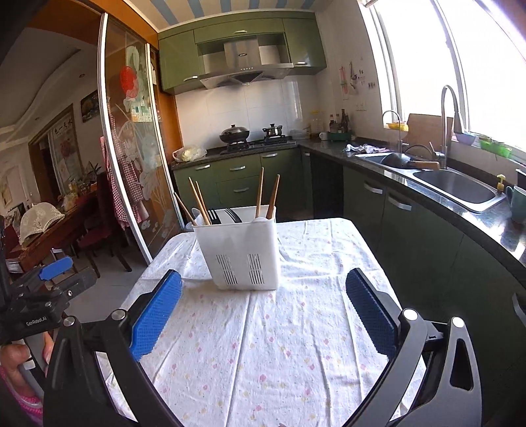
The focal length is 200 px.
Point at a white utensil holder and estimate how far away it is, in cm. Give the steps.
Location: (242, 252)
Edge pixels: (202, 252), (278, 246)
Apparent span = √((278 - 202)² + (252 - 246)²) = 76 px
Physical span ≈ 13.9 cm
Depth = focal length × physical span / apparent span = 200 × 13.9 / 76 = 36.6 cm
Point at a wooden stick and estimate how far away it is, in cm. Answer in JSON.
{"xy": [269, 209], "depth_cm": 35.6}
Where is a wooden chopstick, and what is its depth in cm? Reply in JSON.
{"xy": [203, 214], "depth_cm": 35.7}
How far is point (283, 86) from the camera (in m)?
2.094
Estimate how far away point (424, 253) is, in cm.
50.3
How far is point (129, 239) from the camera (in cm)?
211.6
